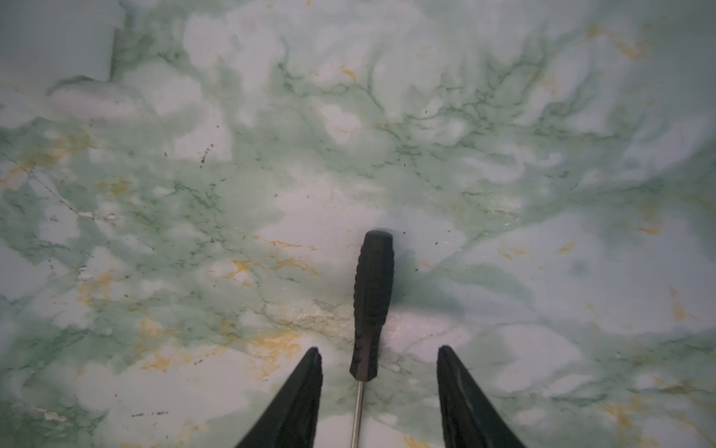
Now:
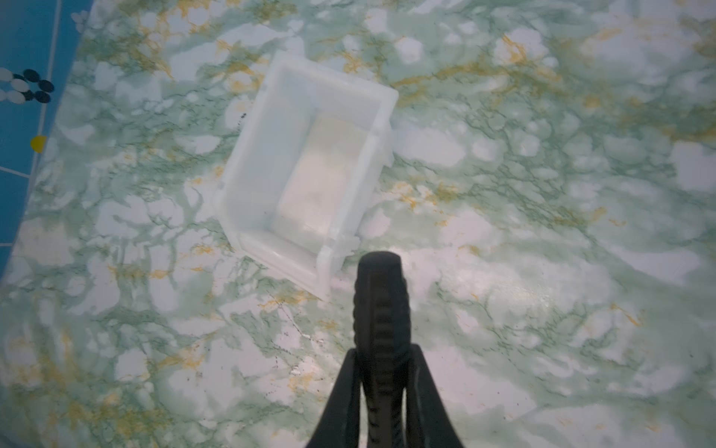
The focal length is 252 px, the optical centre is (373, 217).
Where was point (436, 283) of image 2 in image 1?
[279, 66]
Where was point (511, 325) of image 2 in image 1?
[414, 111]
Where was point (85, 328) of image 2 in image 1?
out of view
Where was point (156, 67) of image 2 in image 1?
out of view
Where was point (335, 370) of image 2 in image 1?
[144, 257]
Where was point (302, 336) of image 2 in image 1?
[80, 216]
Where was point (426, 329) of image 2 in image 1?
[273, 154]
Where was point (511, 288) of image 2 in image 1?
[410, 40]
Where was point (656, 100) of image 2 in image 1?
out of view
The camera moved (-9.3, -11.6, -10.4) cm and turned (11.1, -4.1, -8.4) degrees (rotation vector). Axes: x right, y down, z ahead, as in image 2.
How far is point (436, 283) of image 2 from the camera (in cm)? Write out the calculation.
Same point in image 1: (279, 66)
Lens distortion: small, but non-square pixels can throw off triangulation
Depth: about 25.1 cm
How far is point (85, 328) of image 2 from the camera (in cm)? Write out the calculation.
Same point in image 1: out of view, so can't triangulate
Depth: about 32.8 cm
